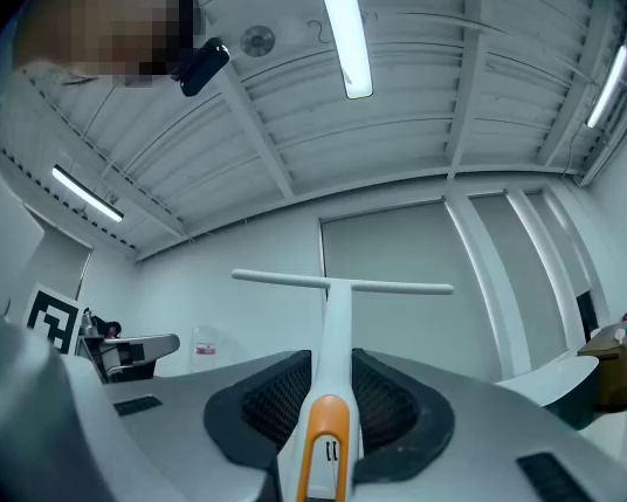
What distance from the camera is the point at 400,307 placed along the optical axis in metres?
1.388

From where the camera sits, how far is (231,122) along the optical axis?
1.336m

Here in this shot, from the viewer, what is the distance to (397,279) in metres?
1.514

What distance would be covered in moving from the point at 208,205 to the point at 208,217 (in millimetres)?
231

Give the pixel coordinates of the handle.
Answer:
(329, 431)

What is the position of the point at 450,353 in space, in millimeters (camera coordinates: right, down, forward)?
(1122, 846, 1062)

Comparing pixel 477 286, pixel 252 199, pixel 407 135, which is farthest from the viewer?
pixel 252 199

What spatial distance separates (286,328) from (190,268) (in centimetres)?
180.9

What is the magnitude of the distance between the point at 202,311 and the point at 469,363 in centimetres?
275.6

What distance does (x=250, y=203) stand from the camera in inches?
84.80

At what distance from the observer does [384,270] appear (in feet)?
5.225

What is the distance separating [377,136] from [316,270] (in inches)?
56.68

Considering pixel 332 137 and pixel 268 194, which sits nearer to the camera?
pixel 332 137

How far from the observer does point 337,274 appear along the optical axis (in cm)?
172.5

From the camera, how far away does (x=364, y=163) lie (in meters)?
1.765

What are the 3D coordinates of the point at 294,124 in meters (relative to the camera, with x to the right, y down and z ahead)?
(-0.192, -1.133, 1.416)

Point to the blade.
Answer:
(343, 281)

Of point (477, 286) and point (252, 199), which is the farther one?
point (252, 199)

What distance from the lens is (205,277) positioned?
210.1 cm
